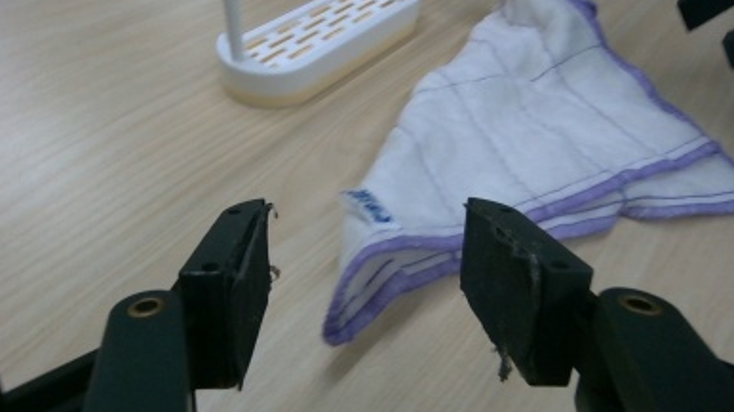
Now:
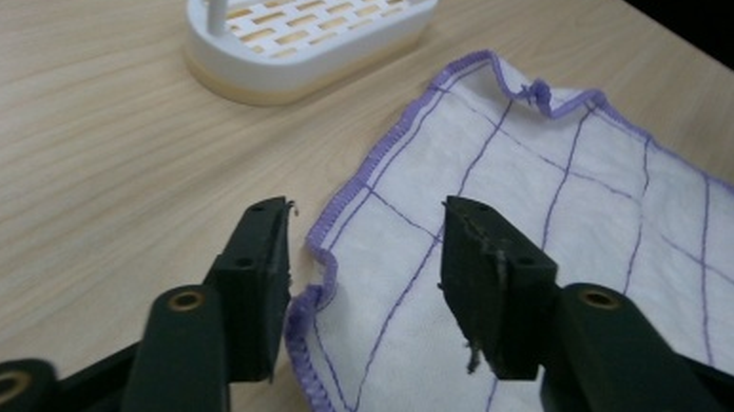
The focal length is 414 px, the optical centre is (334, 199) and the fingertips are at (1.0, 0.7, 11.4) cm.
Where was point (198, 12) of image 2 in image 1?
[224, 47]
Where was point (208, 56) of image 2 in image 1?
[235, 77]
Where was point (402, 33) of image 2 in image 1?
[394, 27]
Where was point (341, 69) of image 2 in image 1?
[344, 67]
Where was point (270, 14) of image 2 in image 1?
[283, 38]
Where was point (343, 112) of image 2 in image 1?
[351, 100]
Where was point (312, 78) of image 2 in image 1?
[320, 78]
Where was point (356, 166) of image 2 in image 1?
[365, 138]
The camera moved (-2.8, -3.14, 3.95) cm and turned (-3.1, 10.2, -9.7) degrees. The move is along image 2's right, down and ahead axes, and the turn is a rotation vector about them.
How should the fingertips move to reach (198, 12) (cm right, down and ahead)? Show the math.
Match in image 1: (224, 47)
Lens distortion: small
With the camera's turn undone = (224, 47) rotated by (3.1, -10.2, 9.7) degrees = (169, -14)
Parallax in x = 169 - 198 = -29 px
Pixels from centre = 169 - 334 = -165 px
Depth = (focal length × move right - pixels from centre × move ahead) / parallax = (414 × (-2.8) - (-165) × 3.95) / (-29) = (-1159.2 - (-651.75)) / (-29) = -507.45 / (-29) = 17.5 cm
Right of the camera = (x - centre x) × depth / focal length = (198 - 334) × 17.5 / 414 = -5.7 cm
Down from the camera = (y - centre y) × depth / focal length = (12 - 199) × 17.5 / 414 = -7.9 cm
Offset = (right, down, depth) - fingertips = (-5.7, -7.9, 17.5) - (1.0, 0.7, 11.4) = (-6.7, -8.6, 6.1) cm
Between the fingers? no
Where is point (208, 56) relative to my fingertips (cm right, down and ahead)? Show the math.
Match in image 1: (235, 77)
Lens distortion: small
With the camera's turn undone = (235, 77) rotated by (3.1, -10.2, 9.7) degrees = (177, 22)
Parallax in y = 22 - 56 = -34 px
Pixels from centre = 22 - 199 = -177 px
Depth = (focal length × move down - pixels from centre × move ahead) / parallax = (414 × (-3.14) - (-177) × 3.95) / (-34) = (-1299.96 - (-699.15)) / (-34) = -600.81 / (-34) = 17.7 cm
Right of the camera = (x - centre x) × depth / focal length = (208 - 334) × 17.7 / 414 = -5.4 cm
Down from the camera = (y - centre y) × depth / focal length = (56 - 199) × 17.7 / 414 = -6.1 cm
Offset = (right, down, depth) - fingertips = (-5.4, -6.1, 17.7) - (1.0, 0.7, 11.4) = (-6.4, -6.8, 6.3) cm
Between the fingers? no
